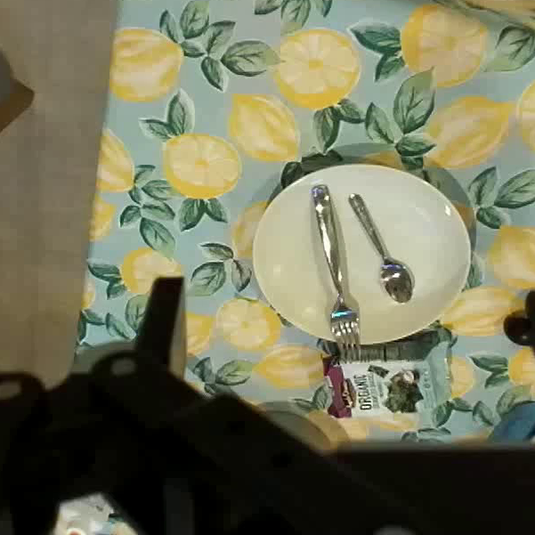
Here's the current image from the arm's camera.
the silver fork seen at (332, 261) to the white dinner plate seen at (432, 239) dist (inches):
4
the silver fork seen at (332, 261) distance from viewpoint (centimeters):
69
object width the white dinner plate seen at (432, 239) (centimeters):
22
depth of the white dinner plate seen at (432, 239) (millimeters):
666
